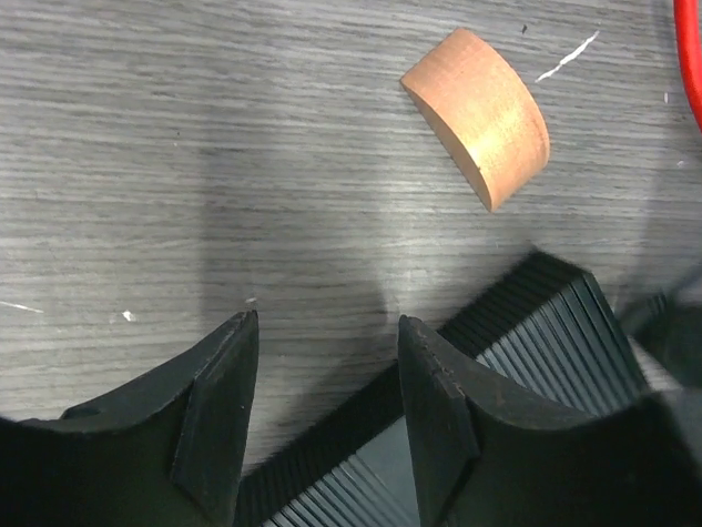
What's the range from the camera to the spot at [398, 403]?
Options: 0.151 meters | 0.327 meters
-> 0.151 meters
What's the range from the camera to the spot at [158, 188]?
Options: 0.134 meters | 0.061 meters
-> 0.134 meters
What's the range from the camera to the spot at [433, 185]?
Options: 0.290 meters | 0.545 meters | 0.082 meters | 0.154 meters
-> 0.154 meters
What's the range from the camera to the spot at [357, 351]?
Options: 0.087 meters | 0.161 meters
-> 0.161 meters
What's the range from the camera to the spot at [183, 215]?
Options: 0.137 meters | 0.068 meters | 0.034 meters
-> 0.137 meters
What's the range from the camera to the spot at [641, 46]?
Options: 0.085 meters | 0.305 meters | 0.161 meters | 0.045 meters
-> 0.161 meters
